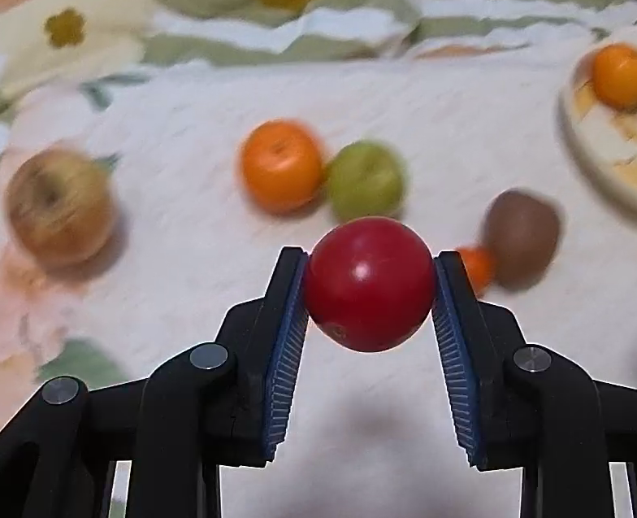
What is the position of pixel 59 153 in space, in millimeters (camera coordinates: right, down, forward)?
(-159, -55, 272)

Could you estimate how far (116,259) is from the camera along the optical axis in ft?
1.015

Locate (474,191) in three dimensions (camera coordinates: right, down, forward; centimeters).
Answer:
(11.1, -4.6, 34.2)

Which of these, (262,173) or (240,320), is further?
(262,173)

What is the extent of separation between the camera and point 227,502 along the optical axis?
251mm

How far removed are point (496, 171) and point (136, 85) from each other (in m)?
0.295

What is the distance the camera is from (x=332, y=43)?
584mm

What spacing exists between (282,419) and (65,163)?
247mm

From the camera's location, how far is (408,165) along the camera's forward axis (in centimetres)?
35.1

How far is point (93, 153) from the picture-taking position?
34.4cm

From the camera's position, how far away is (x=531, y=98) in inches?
15.22

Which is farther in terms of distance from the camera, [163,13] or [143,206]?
[163,13]

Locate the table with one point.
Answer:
(430, 506)

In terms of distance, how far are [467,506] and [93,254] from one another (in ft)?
0.893

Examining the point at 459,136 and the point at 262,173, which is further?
the point at 459,136

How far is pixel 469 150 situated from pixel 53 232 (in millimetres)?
293

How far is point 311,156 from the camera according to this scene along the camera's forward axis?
30.4 cm

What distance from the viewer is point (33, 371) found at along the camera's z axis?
0.895ft
